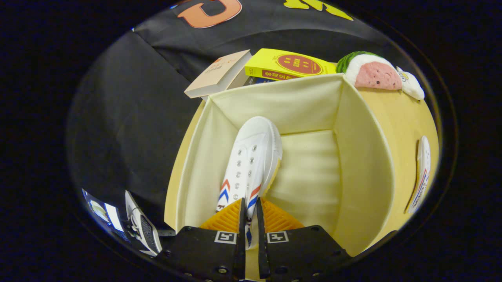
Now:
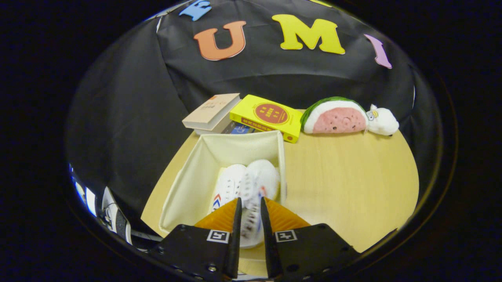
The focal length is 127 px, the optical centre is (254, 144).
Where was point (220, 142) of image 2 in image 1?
[245, 102]
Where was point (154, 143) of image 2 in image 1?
[161, 127]
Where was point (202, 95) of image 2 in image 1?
[204, 62]
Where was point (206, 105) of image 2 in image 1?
[211, 68]
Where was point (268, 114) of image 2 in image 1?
[296, 64]
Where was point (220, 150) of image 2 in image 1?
[245, 116]
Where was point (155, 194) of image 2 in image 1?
[170, 190]
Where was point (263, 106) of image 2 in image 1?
[286, 57]
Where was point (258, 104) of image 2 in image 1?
[278, 55]
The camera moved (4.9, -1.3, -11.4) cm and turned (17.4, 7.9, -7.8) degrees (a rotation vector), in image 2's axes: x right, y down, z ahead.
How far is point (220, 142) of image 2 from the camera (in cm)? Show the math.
Same point in image 1: (245, 102)
Lens distortion: too large to triangulate
Depth by eye ≈ 29.2 cm
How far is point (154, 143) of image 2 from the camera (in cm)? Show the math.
Same point in image 1: (161, 127)
Lens distortion: too large to triangulate
Depth by eye ≈ 63.4 cm
